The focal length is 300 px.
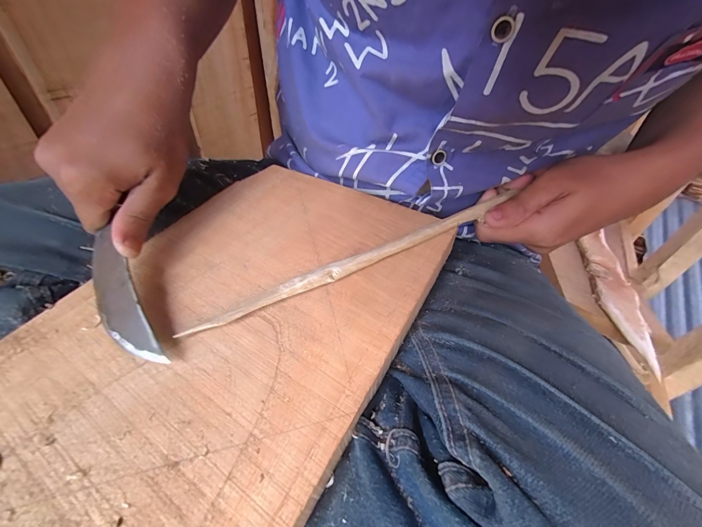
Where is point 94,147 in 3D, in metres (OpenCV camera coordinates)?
(-0.152, -0.068, 0.179)

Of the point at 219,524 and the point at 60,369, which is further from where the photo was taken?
the point at 60,369

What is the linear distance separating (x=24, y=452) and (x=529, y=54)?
32.4 cm

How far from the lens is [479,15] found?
0.551ft

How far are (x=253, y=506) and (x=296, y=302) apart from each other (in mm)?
102

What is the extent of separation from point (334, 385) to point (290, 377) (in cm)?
2.4

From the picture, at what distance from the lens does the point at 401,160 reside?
0.239 metres

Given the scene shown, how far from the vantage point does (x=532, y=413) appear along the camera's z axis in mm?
130

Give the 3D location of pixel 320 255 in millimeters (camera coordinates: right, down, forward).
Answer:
(-22, -6, 219)

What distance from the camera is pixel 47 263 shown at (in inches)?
8.35

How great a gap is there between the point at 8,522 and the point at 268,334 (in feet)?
0.411

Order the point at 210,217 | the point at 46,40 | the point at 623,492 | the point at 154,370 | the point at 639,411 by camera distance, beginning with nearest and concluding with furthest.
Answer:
1. the point at 623,492
2. the point at 639,411
3. the point at 154,370
4. the point at 210,217
5. the point at 46,40

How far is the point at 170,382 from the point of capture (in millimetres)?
161

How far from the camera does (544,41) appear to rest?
16.1 centimetres

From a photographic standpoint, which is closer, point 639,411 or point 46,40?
point 639,411

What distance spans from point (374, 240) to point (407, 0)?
0.146 metres

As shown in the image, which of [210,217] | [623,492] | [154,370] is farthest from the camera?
[210,217]

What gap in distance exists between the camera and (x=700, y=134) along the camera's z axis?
220 mm

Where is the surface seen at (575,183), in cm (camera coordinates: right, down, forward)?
(16.0, -5.7, 21.5)

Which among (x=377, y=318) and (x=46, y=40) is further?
(x=46, y=40)

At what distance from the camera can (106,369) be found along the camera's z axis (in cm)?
16.7

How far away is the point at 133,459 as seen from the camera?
0.139m

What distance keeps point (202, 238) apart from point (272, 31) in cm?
44.7
